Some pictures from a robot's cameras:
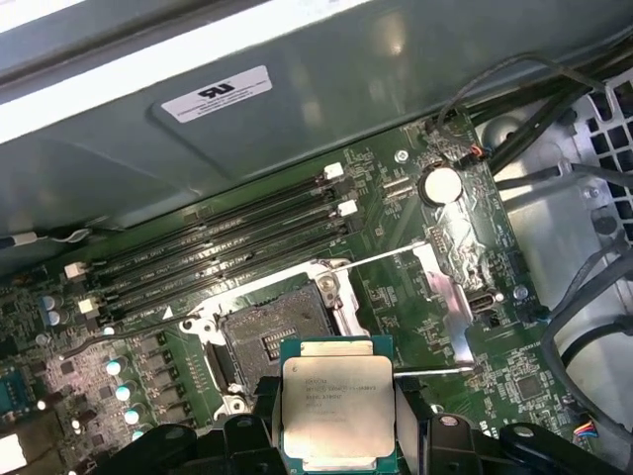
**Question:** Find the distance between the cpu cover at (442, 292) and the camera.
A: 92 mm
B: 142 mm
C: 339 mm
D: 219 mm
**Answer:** D

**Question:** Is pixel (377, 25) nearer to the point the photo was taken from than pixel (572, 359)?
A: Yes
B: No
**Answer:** A

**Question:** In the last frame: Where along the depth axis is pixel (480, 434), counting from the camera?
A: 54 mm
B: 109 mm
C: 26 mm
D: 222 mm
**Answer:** B

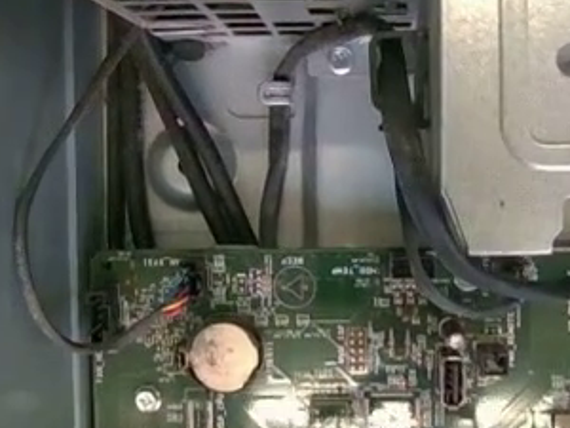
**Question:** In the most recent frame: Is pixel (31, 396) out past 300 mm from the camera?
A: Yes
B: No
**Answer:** B

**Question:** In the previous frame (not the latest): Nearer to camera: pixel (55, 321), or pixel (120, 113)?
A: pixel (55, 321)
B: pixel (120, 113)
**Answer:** B

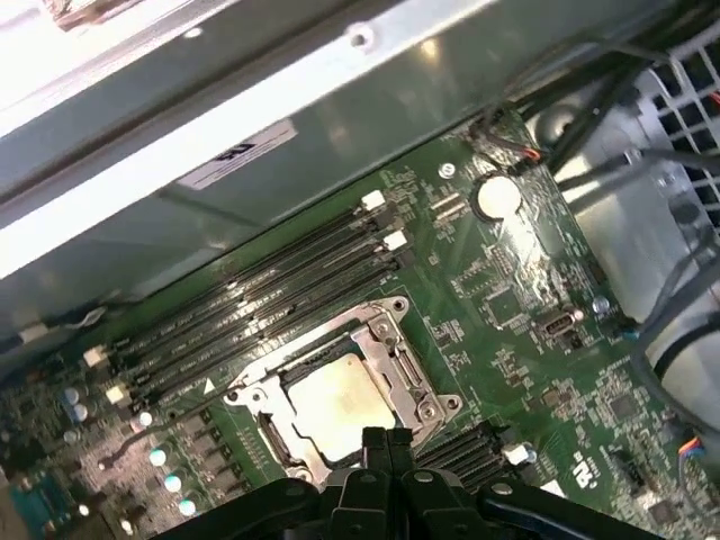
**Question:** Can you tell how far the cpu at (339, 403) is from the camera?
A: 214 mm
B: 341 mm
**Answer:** A

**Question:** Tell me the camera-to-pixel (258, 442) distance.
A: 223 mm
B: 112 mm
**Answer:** A

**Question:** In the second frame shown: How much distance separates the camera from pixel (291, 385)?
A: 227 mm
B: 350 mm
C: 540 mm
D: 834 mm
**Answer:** A

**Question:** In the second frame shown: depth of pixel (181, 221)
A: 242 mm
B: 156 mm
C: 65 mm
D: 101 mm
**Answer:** A

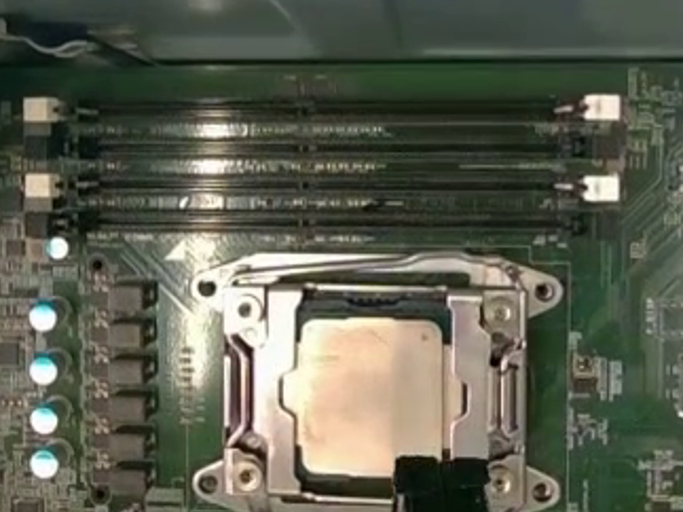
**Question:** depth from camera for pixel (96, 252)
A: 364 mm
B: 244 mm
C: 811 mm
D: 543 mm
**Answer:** B

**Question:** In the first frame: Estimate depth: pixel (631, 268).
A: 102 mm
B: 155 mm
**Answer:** B

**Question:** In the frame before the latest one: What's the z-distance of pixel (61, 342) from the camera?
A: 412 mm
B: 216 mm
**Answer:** B

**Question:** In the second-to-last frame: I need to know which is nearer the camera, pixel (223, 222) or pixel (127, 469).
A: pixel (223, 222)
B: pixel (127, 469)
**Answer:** A

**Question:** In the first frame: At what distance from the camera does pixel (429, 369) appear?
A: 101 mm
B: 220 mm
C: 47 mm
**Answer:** B

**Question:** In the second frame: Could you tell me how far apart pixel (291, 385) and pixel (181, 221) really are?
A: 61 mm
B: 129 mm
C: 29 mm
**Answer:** A

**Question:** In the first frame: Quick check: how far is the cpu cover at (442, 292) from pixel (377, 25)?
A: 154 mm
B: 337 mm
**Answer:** A

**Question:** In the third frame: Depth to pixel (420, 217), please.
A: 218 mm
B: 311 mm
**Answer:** A

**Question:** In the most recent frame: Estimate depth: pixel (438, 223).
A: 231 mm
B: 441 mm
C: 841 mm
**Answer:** A

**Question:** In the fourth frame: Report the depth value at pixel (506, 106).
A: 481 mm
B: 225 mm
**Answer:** B

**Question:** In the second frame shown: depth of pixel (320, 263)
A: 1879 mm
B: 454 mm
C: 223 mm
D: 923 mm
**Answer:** C

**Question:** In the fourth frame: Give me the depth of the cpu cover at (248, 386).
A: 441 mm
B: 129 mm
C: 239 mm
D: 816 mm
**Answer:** C

